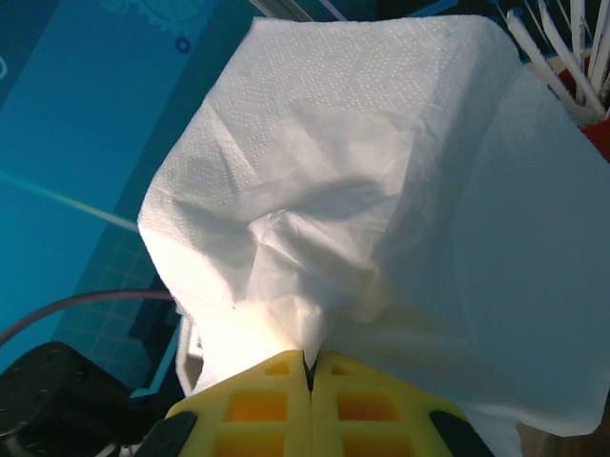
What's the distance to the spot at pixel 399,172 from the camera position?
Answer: 10.2 centimetres or so.
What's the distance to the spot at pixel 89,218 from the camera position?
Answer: 60.3 centimetres or so.
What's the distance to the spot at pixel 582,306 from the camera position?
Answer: 12.9 centimetres or so.
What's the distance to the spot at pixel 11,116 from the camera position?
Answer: 53.4 centimetres or so.
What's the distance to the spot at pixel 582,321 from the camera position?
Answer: 12.8 centimetres or so.
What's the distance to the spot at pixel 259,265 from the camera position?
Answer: 9.8 centimetres or so.
